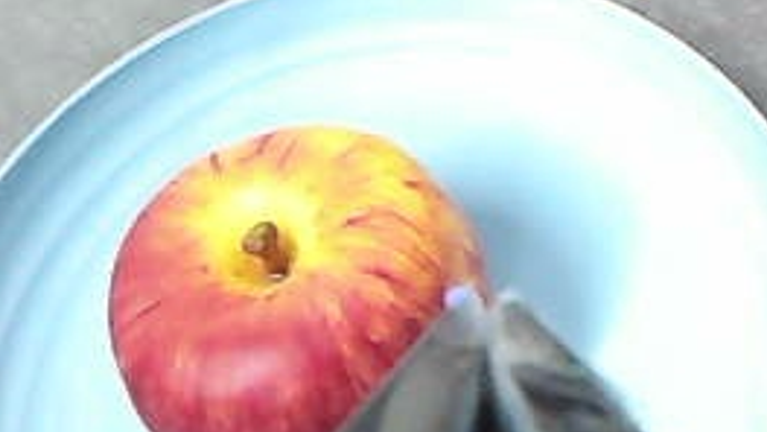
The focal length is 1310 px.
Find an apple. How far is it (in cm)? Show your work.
Pixel: (304, 249)
Opposite edges: (143, 418), (407, 154)
Apparent size = sqrt((407 - 143)**2 + (418 - 154)**2) = 373 px
Actual size ~ 6.5 cm
Distance from the camera = focal length * actual size / apparent size = 1310 * 6.5 / 373 = 22.8 cm
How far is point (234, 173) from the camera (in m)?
0.24
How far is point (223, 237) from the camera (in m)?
0.24
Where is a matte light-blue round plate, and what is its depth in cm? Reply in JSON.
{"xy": [634, 197], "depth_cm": 30.2}
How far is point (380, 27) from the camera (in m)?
0.33
